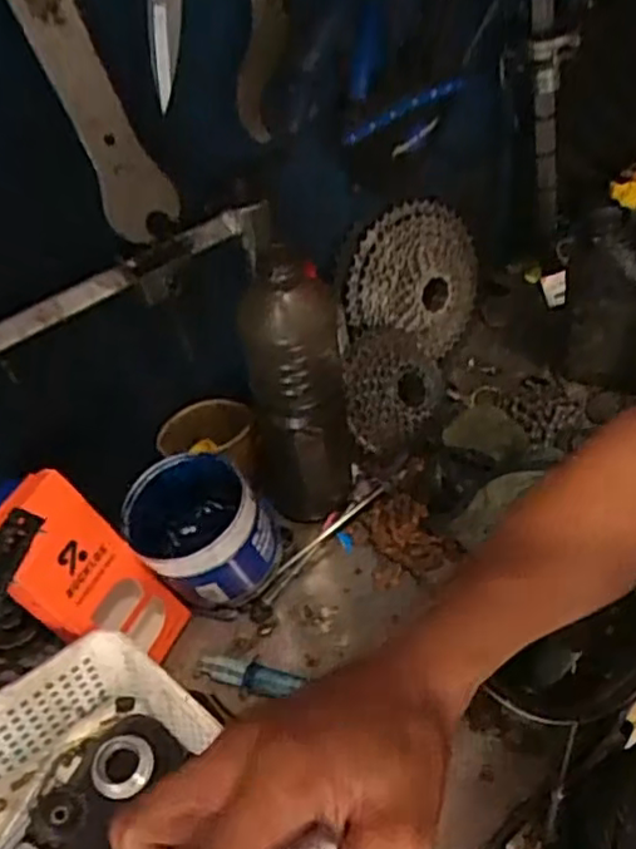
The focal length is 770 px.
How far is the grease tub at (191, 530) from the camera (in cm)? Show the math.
Edges: (143, 471), (261, 589)
Physical size ≈ 14.1 cm
Size in the image = √((261 − 143)² + (589 − 471)²) = 167 px
Depth = focal length × physical size / size in the image = 770 × 14.1 / 167 = 65.0 cm
